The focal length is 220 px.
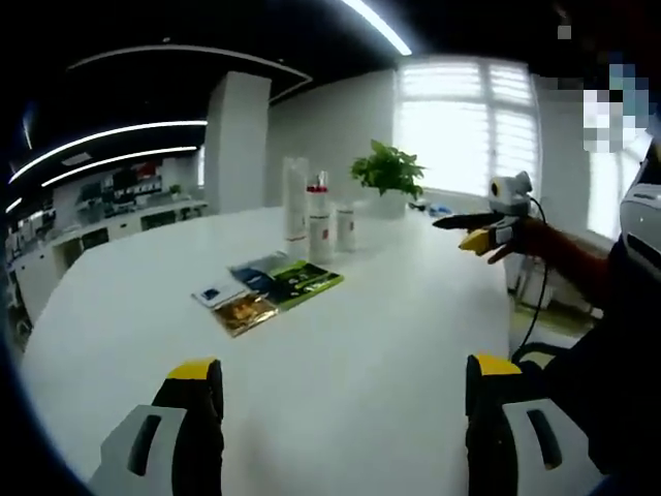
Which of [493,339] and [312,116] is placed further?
[312,116]

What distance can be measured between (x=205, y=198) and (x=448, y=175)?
3.102 m

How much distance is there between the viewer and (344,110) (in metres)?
2.505

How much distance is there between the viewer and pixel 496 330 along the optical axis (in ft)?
0.654

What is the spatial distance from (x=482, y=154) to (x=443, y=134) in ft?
1.574

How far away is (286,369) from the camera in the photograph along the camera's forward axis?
0.521 feet

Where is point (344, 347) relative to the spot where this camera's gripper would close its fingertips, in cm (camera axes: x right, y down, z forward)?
(0.6, 2.9, 6.4)

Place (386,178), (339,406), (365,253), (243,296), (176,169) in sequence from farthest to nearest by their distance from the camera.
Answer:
1. (176,169)
2. (386,178)
3. (365,253)
4. (243,296)
5. (339,406)

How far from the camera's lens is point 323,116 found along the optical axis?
2.719 meters

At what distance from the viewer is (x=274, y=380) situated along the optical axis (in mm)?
146

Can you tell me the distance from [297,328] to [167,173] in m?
5.510

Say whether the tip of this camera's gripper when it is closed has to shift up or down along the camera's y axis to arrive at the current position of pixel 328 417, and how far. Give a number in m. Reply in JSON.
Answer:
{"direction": "down", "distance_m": 0.054}

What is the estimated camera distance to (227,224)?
68.4 cm

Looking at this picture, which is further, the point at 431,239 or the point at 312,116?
the point at 312,116

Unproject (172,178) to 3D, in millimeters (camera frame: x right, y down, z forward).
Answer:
(-3865, -1896, 3673)

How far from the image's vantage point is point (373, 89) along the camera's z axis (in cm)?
217.2

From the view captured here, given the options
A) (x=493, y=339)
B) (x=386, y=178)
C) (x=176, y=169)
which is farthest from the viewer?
(x=176, y=169)

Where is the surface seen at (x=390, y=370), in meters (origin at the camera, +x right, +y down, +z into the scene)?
(0.041, 0.090, 0.161)

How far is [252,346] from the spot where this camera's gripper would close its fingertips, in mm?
101

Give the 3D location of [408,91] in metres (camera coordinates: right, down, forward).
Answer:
(0.805, -2.014, 1.939)

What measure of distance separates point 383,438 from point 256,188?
117.75 inches

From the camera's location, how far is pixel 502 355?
159mm

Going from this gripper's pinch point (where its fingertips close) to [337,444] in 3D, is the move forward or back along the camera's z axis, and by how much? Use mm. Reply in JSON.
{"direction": "back", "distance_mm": 27}

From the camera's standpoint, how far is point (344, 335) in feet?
0.672

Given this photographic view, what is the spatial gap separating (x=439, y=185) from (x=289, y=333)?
237.5 centimetres

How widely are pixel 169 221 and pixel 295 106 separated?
2667mm

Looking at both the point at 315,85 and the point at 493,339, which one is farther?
the point at 315,85
